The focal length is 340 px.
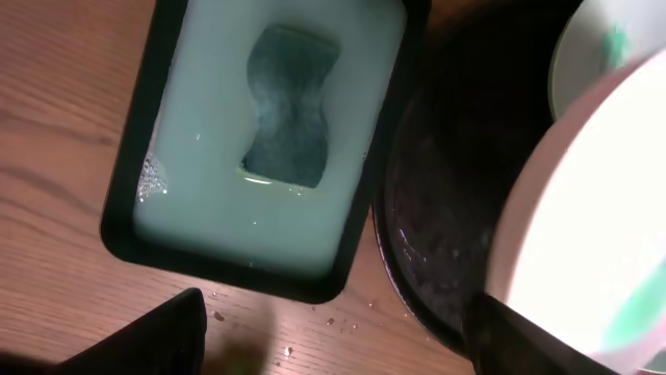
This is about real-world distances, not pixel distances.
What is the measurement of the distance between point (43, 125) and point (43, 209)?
2.65 inches

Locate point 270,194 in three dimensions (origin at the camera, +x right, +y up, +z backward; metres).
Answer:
(-0.055, -0.005, -0.287)

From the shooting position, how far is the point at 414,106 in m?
0.30

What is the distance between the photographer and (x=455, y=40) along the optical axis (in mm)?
296

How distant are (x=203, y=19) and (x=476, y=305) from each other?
282mm

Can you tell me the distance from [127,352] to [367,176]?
24.7 centimetres

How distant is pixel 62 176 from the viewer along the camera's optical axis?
0.27 m

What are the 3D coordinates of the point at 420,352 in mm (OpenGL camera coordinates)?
(84, -162, -332)

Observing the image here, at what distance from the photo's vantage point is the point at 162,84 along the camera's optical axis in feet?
0.88

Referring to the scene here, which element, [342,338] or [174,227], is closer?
[174,227]

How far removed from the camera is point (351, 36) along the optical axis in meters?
0.28

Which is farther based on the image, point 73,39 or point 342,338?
point 342,338

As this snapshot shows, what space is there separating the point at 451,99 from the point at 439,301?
7.44 inches

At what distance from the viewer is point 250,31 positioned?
27.3 cm

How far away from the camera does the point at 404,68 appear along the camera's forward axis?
0.29 m

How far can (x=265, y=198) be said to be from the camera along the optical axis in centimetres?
28.7

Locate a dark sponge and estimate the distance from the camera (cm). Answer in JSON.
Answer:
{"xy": [293, 109], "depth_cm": 26.1}

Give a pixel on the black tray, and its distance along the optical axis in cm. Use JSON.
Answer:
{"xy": [437, 218], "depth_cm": 31.3}
